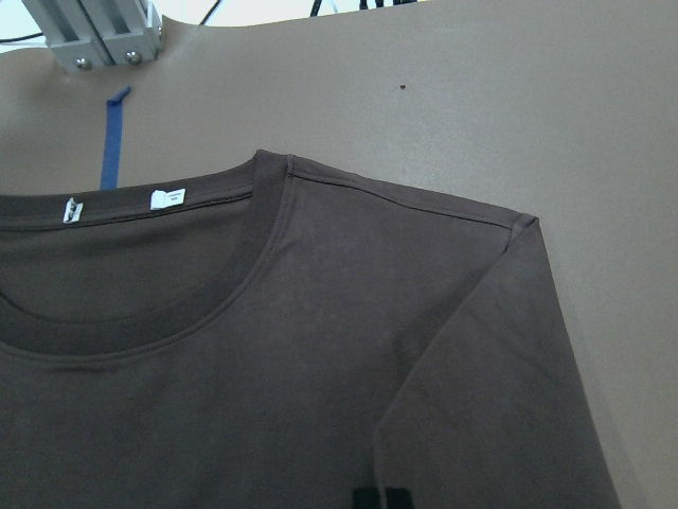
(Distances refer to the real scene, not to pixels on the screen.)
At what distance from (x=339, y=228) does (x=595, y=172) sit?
6.02 inches

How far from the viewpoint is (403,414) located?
226 millimetres

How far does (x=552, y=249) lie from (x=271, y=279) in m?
0.151

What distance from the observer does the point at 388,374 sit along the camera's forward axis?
9.27 inches

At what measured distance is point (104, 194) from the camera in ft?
0.946

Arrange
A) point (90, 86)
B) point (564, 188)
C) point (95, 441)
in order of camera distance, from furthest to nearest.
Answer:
point (90, 86)
point (564, 188)
point (95, 441)

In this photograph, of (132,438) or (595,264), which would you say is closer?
(132,438)

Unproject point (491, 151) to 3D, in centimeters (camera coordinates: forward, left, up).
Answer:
(29.4, -9.0, 6.1)

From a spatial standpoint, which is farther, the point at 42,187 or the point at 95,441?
the point at 42,187

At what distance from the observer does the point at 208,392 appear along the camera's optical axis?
235 mm

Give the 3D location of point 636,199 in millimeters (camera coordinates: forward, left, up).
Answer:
(275, -166, 30)

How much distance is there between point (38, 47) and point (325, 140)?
0.224 meters

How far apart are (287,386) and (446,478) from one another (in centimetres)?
8.2

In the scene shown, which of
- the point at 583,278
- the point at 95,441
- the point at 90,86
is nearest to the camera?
the point at 95,441

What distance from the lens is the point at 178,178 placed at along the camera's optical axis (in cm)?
29.2

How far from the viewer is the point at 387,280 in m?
0.258

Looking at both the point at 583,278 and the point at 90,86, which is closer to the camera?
the point at 583,278

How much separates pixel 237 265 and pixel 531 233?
0.526 feet

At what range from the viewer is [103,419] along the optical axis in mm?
230

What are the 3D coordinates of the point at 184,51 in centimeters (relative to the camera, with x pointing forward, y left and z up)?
(34.0, 10.8, 14.0)

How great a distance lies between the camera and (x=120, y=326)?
0.251 metres

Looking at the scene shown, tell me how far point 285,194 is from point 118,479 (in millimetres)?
165

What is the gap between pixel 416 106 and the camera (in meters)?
0.311
